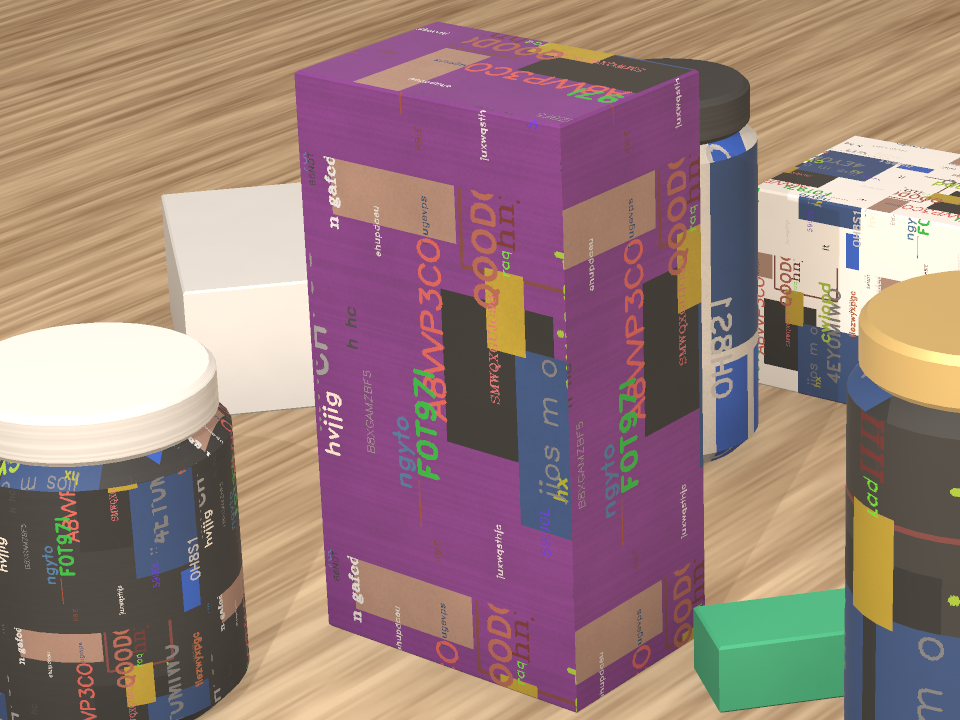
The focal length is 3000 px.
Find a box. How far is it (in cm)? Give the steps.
Position in the image: (507, 353)
Endpoints: (496, 33), (503, 686)
Size in pixels = sqrt((503 - 496)**2 + (686 - 33)**2) = 653 px
True size ~ 18.9 cm
Distance from the camera = focal length * true size / size in pixels = 3000 * 18.9 / 653 = 86.8 cm
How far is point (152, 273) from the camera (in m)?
1.214
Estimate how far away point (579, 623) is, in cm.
84.7
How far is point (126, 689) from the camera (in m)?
0.840
